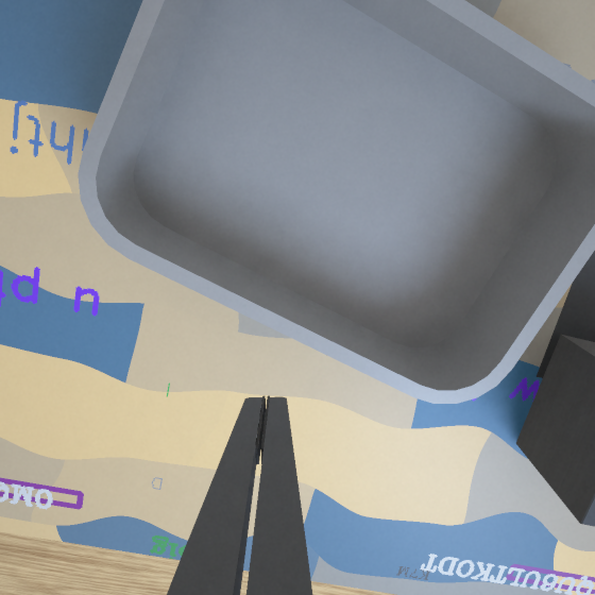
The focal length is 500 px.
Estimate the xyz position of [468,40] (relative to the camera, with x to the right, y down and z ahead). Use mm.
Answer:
(68, -103, 202)

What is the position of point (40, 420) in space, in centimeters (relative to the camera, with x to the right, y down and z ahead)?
(-14.9, 7.1, 29.1)

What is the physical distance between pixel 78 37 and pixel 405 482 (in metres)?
0.301

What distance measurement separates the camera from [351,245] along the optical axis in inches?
10.43

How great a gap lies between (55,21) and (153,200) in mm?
91

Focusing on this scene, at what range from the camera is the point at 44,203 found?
10.12 inches

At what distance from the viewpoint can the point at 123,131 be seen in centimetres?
21.1

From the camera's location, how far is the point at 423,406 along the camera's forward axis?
0.296 m

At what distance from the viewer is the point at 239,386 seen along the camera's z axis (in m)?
0.289

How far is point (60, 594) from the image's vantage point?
1.185 metres

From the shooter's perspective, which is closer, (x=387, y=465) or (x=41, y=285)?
(x=41, y=285)

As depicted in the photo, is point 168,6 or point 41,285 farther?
point 41,285

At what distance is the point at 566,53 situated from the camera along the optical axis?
0.245 m

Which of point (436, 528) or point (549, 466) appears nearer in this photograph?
point (549, 466)

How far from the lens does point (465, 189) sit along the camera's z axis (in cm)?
25.8

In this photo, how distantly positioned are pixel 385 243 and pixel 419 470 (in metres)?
0.144

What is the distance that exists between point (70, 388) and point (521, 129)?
0.279 m
